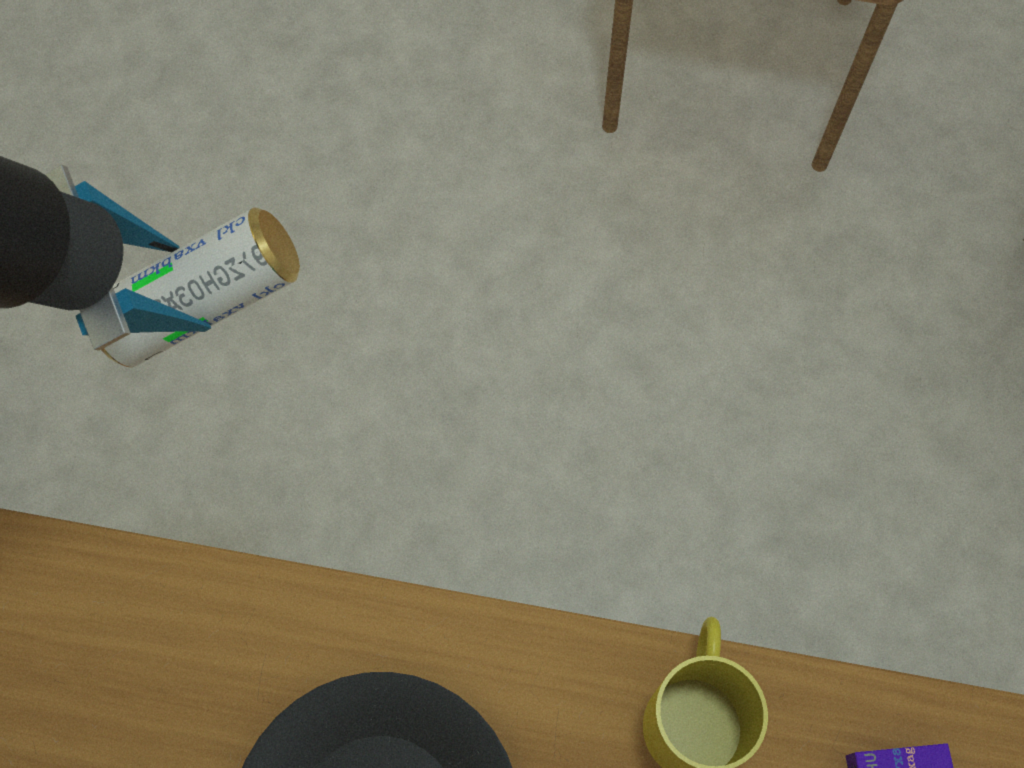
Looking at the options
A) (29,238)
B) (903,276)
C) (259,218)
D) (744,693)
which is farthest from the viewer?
(903,276)

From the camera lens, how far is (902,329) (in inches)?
76.04

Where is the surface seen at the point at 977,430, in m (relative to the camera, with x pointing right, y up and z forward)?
(0.751, -0.075, 1.861)

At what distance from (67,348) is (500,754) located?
4.373 ft

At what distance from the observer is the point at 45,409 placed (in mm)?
1893

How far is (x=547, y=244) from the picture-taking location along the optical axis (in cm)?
200.1

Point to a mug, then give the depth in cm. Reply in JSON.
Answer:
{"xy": [706, 710], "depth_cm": 90.2}

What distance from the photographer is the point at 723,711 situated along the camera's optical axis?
902mm

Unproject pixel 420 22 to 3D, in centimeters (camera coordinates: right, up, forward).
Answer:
(-17.3, 68.5, 218.9)

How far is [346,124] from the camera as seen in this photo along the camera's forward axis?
2102 mm

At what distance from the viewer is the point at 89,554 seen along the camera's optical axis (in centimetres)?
96.0

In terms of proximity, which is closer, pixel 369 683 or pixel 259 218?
pixel 259 218

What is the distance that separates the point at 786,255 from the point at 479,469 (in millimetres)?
651

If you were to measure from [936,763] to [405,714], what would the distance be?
40.2 centimetres

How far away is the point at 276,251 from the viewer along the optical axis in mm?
722

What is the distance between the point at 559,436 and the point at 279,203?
0.656m

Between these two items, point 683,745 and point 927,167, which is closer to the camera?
point 683,745

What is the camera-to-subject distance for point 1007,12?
2.182 meters
